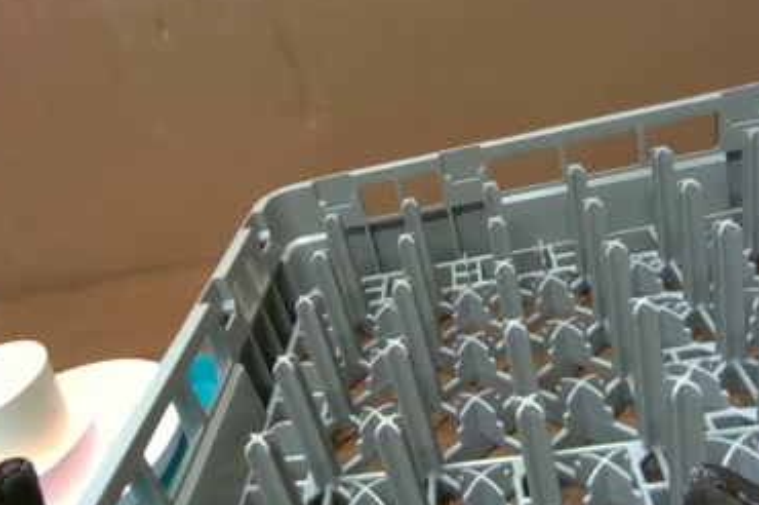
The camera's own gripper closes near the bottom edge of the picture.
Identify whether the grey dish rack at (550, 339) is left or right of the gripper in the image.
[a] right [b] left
a
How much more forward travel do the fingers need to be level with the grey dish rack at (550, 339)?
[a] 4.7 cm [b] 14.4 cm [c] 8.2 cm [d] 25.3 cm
d
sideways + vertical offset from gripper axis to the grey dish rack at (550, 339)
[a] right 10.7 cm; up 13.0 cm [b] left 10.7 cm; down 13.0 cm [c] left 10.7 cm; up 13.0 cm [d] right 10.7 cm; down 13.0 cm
d
